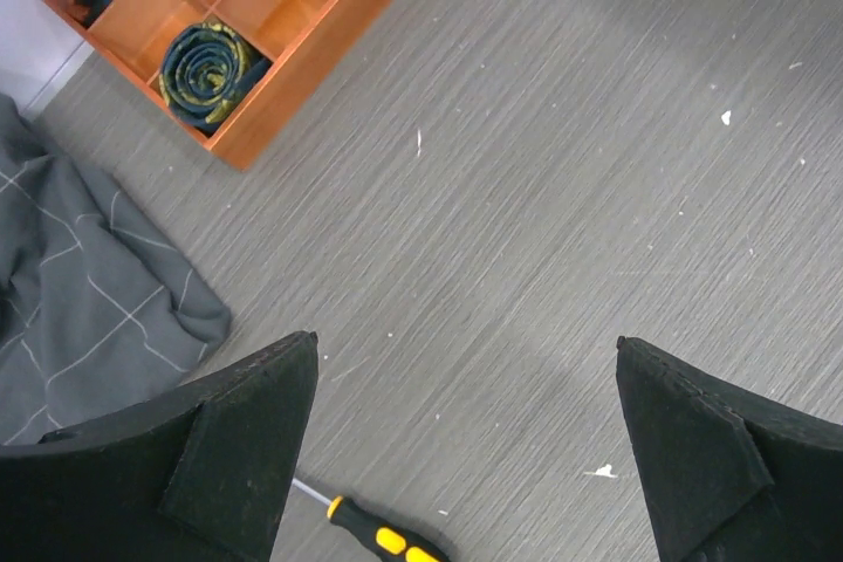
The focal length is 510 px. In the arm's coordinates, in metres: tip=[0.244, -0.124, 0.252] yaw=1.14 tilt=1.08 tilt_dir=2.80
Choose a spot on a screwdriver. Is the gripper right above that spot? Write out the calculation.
Screwdriver: at (385, 539)
Going straight down, the gripper lands at: (525, 368)
Offset right in the picture ≈ -0.097 m
Offset up in the picture ≈ -0.116 m
Picture right, in the arm's axes = (cos(yaw), sin(yaw)) = (cos(1.14), sin(1.14)) = (0.418, 0.909)
Picture up, in the arm's axes = (-sin(yaw), cos(yaw)) = (-0.909, 0.418)
Move = offset right × picture right + offset up × picture up = -0.097 × (0.418, 0.909) + (-0.116) × (-0.909, 0.418) = (0.065, -0.137) m
Target = tip + move = (0.244, -0.124) + (0.065, -0.137) = (0.309, -0.261) m
Distance to move = √(0.065² + (-0.137)²) = 0.152 m
Lined up (within 0.02 m)? 0.152 ≥ 0.02, so no
